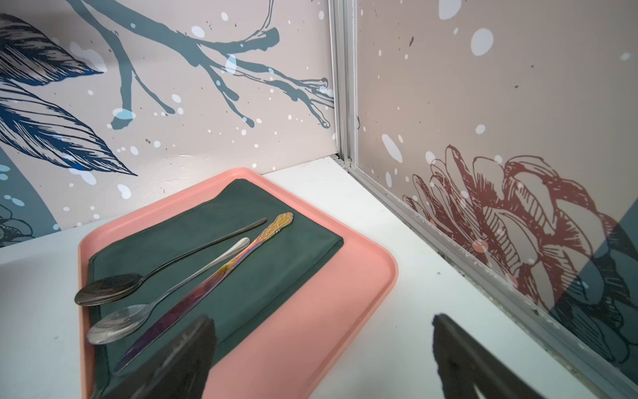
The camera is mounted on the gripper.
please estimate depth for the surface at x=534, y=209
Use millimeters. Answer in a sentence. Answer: In camera coordinates, the surface at x=534, y=209 has a depth of 247mm.
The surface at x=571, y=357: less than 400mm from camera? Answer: yes
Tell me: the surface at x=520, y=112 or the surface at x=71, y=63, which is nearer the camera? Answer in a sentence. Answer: Weighing the surface at x=520, y=112 against the surface at x=71, y=63 for camera distance, the nearer is the surface at x=520, y=112.
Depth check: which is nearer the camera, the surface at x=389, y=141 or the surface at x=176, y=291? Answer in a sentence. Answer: Of the two, the surface at x=389, y=141 and the surface at x=176, y=291, the one nearest the camera is the surface at x=176, y=291.
